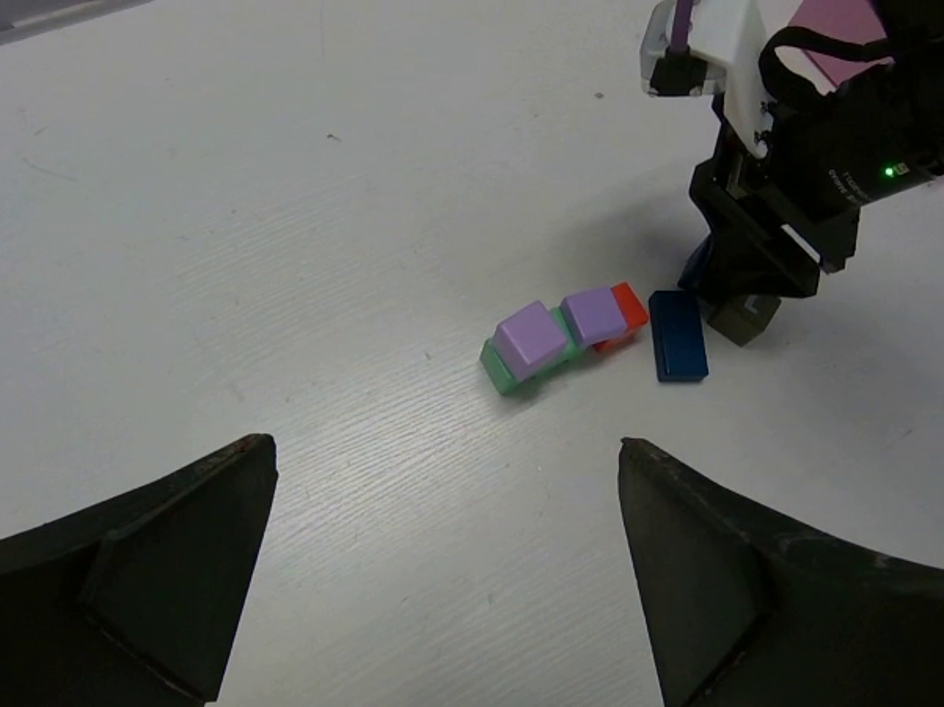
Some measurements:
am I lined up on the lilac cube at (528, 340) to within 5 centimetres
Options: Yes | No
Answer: No
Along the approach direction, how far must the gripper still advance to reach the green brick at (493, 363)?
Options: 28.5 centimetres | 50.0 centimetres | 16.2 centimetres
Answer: 16.2 centimetres
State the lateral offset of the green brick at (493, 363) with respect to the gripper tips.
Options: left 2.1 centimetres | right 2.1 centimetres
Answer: right 2.1 centimetres
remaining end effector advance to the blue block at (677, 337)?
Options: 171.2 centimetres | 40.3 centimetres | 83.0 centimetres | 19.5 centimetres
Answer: 19.5 centimetres
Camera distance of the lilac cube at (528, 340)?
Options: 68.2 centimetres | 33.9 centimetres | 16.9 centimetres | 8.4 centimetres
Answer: 33.9 centimetres
